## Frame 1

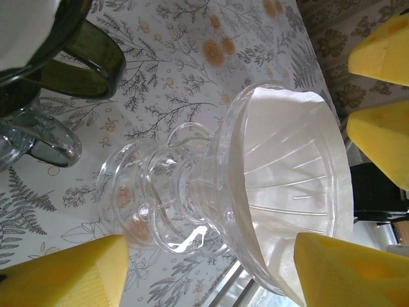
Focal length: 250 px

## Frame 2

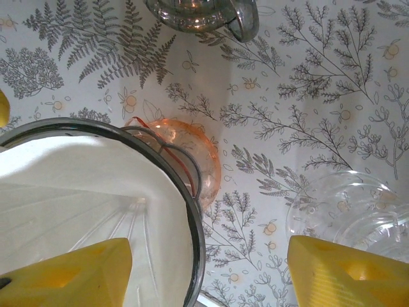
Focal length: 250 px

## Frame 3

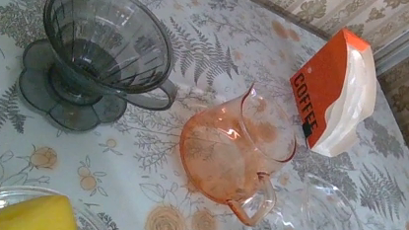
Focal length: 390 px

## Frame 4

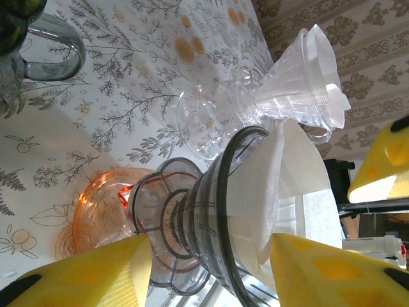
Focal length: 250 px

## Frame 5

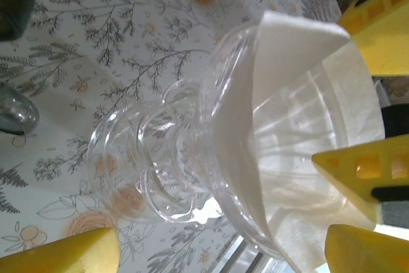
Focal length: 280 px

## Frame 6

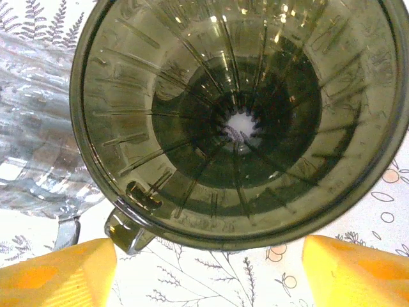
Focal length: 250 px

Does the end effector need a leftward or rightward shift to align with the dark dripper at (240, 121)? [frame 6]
Right.
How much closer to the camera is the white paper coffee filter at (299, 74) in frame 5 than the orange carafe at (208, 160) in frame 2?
10.9 centimeters.
